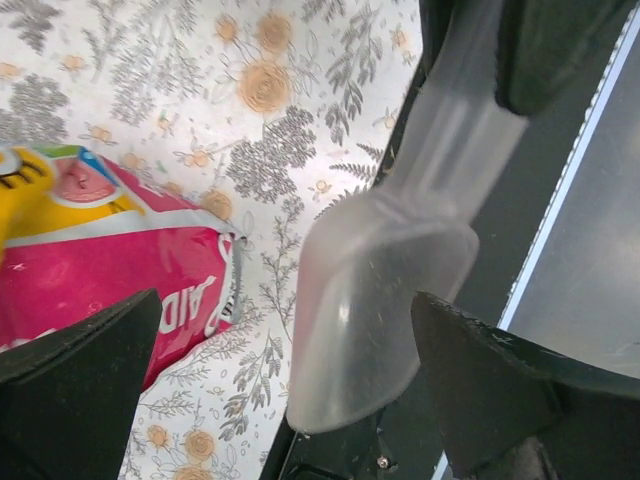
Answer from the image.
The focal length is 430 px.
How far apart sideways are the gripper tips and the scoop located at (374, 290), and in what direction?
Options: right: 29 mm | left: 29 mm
right: 29 mm
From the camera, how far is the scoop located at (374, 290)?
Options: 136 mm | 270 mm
136 mm
